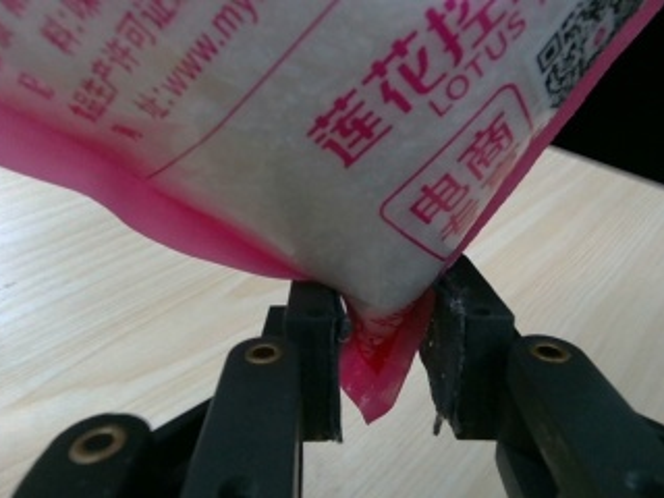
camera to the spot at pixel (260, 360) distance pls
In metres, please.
roughly 0.069 m
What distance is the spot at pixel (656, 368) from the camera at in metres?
roughly 0.174 m
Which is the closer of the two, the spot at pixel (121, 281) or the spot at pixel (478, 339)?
the spot at pixel (478, 339)
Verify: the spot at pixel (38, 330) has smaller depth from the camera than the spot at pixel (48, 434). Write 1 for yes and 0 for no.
0
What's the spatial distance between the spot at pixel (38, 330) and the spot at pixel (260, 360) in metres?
roughly 0.155 m
